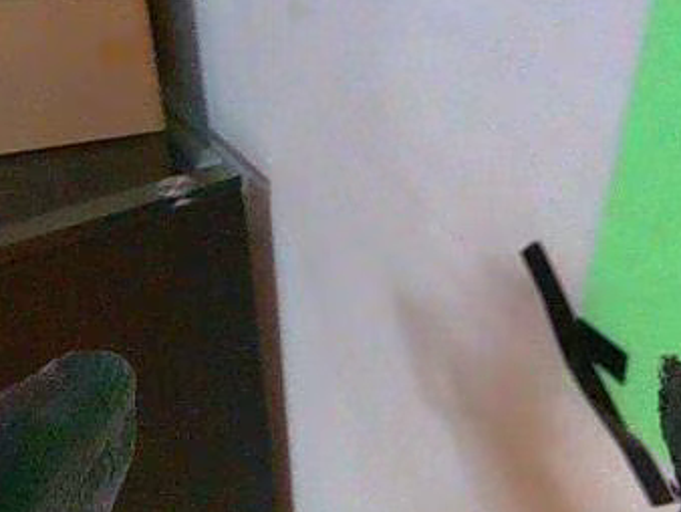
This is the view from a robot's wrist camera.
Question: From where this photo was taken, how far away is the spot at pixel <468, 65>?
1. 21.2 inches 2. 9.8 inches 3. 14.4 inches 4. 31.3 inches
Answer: 3

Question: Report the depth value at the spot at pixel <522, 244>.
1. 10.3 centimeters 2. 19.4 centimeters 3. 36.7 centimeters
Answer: 3

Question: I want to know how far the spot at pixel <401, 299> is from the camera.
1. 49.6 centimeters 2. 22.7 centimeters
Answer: 1

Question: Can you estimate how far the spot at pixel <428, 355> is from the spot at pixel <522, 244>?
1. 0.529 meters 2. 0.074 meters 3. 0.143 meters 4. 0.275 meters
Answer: 3

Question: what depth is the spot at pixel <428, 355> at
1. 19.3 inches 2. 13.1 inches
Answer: 1

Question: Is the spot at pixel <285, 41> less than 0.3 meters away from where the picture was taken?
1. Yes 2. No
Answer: 2

